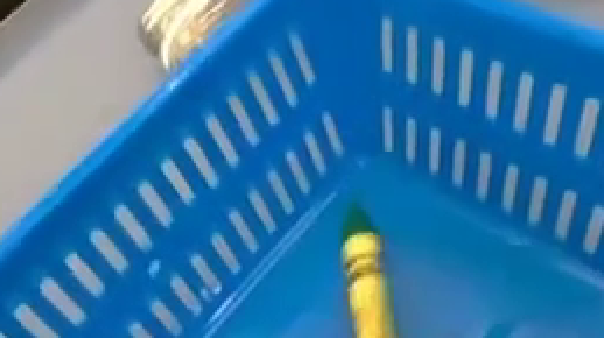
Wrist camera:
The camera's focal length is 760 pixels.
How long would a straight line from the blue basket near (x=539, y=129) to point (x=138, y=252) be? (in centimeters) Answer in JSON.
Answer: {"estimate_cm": 8.8}
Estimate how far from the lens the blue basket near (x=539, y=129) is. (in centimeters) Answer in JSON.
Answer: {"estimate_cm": 15.7}
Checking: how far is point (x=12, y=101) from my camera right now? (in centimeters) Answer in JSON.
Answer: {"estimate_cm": 25.2}
